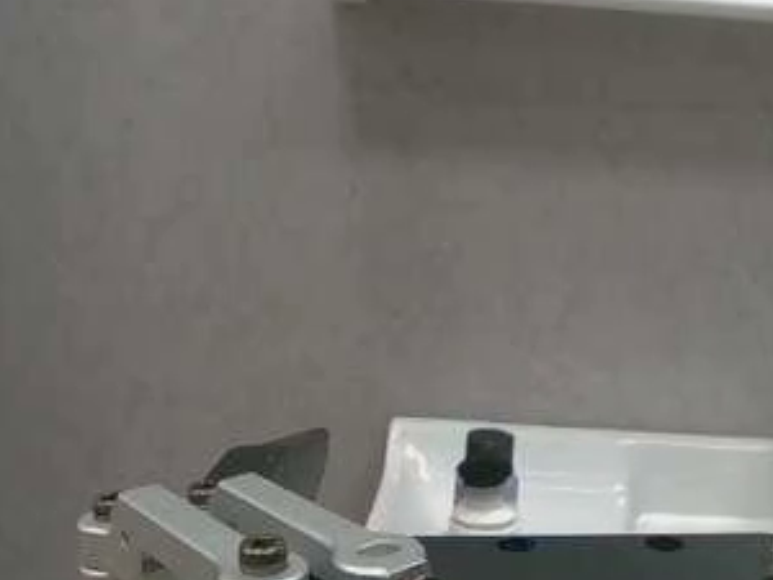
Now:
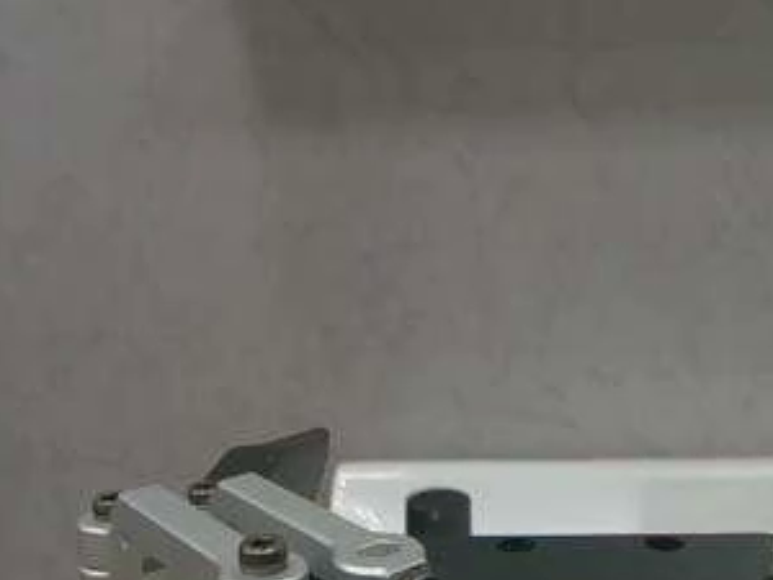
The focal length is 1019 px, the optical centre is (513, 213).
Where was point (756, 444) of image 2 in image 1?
[722, 425]
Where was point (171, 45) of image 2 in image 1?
[287, 80]
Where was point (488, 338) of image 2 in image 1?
[518, 328]
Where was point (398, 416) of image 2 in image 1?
[442, 384]
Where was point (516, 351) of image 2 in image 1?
[539, 340]
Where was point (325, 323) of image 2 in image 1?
[391, 307]
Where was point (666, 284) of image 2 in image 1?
[660, 295]
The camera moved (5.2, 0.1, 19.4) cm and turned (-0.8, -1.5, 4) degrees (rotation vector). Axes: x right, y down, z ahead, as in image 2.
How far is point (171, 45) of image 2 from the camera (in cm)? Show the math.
Same point in image 1: (287, 80)
Lens distortion: small
Without the rotation = (287, 80) rotated by (0.8, 1.5, -4) degrees = (305, 81)
Shift in x = 305 − 171 = 134 px
Pixels from centre = 305 − 513 = -208 px
Depth = (focal length × move right − pixels from centre × move ahead) / shift = (1019 × 5.2 − (-208) × 19.4) / 134 = (5298.8 − (-4035.2)) / 134 = 9334 / 134 = 69.7 cm
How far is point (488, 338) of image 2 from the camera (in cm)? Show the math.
Same point in image 1: (518, 328)
Lens distortion: small
Without the rotation = (518, 328) rotated by (0.8, 1.5, -4) degrees = (552, 312)
Shift in x = 552 − 488 = 64 px
Pixels from centre = 552 − 513 = 39 px
Depth = (focal length × move right − pixels from centre × move ahead) / shift = (1019 × 5.2 − 39 × 19.4) / 64 = (5298.8 − 756.6) / 64 = 4542.2 / 64 = 71.0 cm
